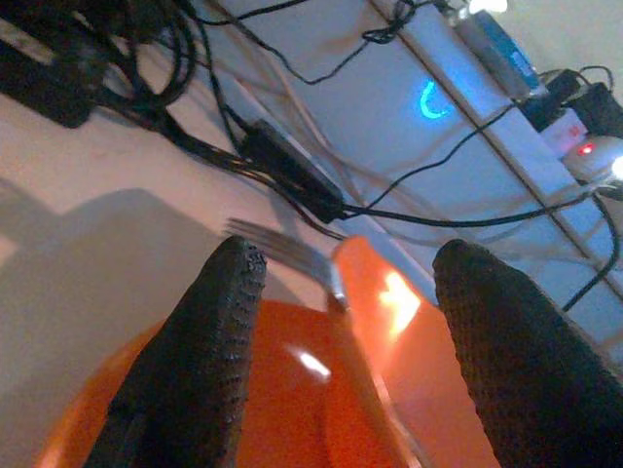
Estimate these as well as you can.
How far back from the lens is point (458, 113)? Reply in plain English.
The z-distance from the camera to point (458, 113) is 42.6 centimetres.
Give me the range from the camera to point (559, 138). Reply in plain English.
In camera coordinates, point (559, 138) has a depth of 48.1 centimetres.
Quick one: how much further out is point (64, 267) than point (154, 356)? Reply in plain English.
In this image, point (64, 267) is behind point (154, 356) by roughly 7.6 centimetres.
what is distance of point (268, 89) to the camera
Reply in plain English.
The distance from the camera to point (268, 89) is 44.4 centimetres.
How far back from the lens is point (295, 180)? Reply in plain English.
From where the picture was taken, point (295, 180) is about 42.5 centimetres away.
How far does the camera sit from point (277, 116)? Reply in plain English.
From the look of it, point (277, 116) is 45.3 centimetres from the camera.
